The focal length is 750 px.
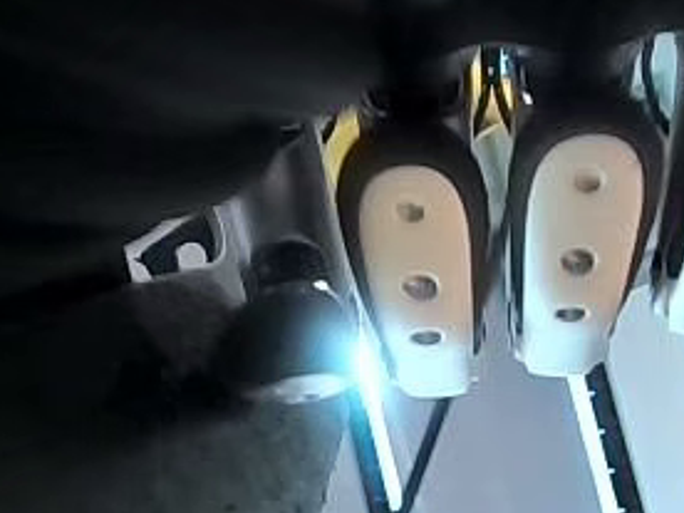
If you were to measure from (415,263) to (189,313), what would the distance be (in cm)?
2.8

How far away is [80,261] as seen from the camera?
0.079m

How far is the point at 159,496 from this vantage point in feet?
0.287

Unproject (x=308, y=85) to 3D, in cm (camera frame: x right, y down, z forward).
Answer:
(-0.2, -1.3, 6.6)

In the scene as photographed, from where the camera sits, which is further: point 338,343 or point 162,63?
point 338,343

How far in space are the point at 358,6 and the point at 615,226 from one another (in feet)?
0.140

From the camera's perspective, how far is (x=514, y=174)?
8.6cm

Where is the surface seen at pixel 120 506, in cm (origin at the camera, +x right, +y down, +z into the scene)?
(-2.4, 2.8, 8.6)

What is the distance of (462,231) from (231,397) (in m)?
0.034

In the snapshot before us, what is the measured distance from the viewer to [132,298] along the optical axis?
0.096m

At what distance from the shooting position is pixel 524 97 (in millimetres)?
81

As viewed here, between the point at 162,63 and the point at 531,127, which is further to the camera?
the point at 531,127

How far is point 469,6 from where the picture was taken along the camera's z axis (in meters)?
0.065

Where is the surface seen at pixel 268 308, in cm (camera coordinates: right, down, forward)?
(-0.9, 0.6, 9.4)

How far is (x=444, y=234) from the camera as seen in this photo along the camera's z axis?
0.089 meters

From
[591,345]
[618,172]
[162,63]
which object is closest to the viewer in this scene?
[162,63]

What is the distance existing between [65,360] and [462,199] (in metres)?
0.046

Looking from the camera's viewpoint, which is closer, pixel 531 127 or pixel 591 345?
pixel 531 127

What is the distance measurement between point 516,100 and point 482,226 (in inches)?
0.56

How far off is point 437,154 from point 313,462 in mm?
43

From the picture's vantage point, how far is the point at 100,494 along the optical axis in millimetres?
85

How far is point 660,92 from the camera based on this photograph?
0.080 meters

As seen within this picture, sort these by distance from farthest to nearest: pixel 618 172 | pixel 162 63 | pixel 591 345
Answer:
1. pixel 591 345
2. pixel 618 172
3. pixel 162 63
